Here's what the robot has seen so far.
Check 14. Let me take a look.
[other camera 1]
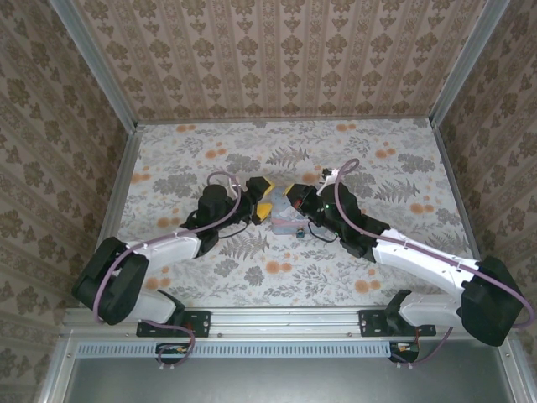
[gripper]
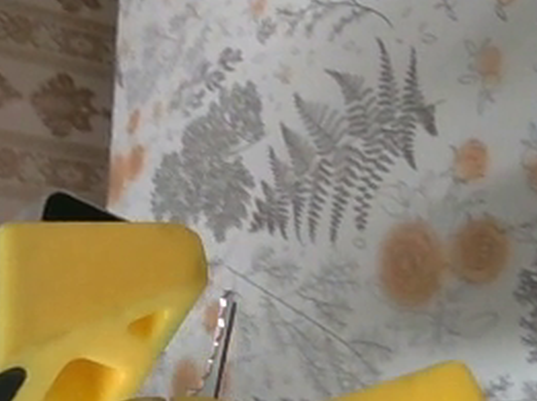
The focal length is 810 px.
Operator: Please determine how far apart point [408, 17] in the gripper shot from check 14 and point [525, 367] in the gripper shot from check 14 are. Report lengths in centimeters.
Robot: 17.7cm.
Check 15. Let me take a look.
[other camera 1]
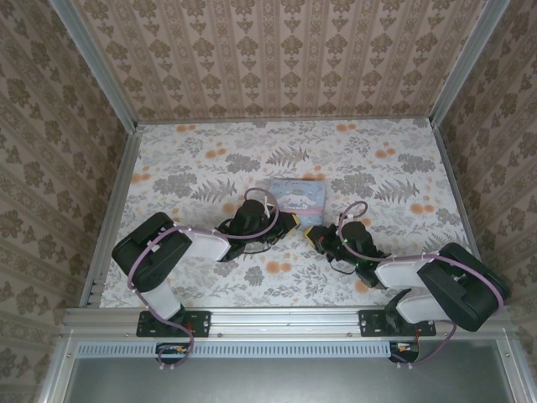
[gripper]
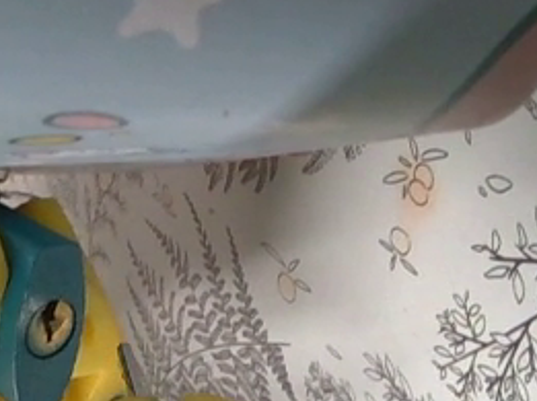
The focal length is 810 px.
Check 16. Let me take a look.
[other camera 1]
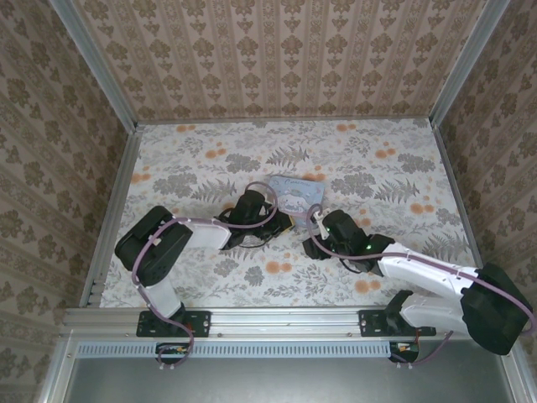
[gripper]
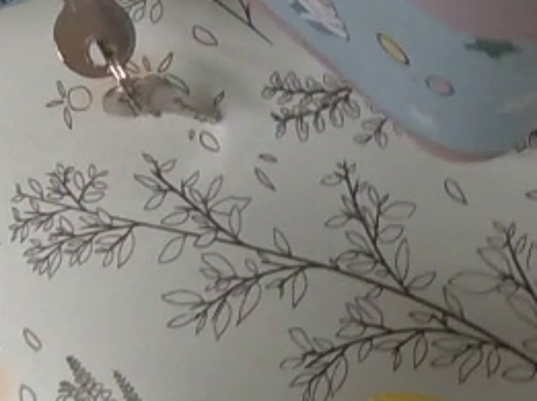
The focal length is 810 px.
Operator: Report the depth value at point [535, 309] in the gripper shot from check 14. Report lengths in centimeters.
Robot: 32.9cm.
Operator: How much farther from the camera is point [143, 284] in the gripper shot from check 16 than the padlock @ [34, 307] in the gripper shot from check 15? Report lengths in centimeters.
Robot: 5.9cm.
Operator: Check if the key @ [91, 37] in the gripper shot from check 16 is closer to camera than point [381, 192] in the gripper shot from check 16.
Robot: Yes.
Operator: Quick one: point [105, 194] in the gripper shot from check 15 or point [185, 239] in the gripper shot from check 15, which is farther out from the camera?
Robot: Point [105, 194] in the gripper shot from check 15.
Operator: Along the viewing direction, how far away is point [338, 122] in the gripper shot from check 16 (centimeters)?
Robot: 16.9cm.
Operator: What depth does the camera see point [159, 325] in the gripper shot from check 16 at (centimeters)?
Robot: 16.4cm.
